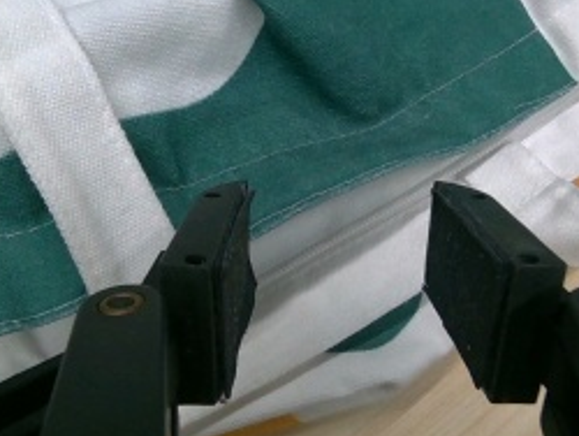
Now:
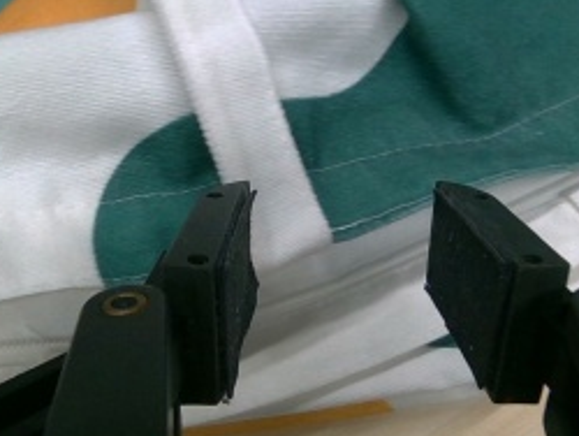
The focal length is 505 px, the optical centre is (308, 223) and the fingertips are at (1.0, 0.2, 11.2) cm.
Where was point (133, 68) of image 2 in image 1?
out of view
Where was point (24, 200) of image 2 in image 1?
out of view
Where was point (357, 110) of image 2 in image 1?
[225, 116]
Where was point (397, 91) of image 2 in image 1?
[268, 91]
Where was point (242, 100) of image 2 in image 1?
[71, 127]
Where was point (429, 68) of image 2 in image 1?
[298, 63]
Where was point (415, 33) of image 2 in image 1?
[274, 29]
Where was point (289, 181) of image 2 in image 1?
[139, 206]
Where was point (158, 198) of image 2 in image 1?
[1, 241]
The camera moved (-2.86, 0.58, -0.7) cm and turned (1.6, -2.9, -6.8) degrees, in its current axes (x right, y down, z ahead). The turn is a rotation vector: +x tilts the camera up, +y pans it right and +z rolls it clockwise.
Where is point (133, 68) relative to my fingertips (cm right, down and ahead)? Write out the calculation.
Match in image 1: out of view, so can't triangulate
Estimated depth: about 11.9 cm
Right of the camera = (x - centre x) * depth / focal length = (133 - 308) * 11.9 / 505 = -4.1 cm
Down from the camera = (y - centre y) * depth / focal length = (68 - 223) * 11.9 / 505 = -3.7 cm
Offset = (right, down, depth) - fingertips = (-4.1, -3.7, 11.9) - (1.0, 0.2, 11.2) = (-5.1, -3.9, 0.7) cm
If I closed now, would that point be between the fingertips? no
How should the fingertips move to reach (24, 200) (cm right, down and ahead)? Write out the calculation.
Match in image 1: out of view, so can't triangulate
Estimated depth: about 11.8 cm
Right of the camera = (x - centre x) * depth / focal length = (24 - 308) * 11.8 / 505 = -6.6 cm
Down from the camera = (y - centre y) * depth / focal length = (200 - 223) * 11.8 / 505 = -0.5 cm
Offset = (right, down, depth) - fingertips = (-6.6, -0.5, 11.8) - (1.0, 0.2, 11.2) = (-7.6, -0.7, 0.6) cm
If I closed now, would that point be between the fingertips? no
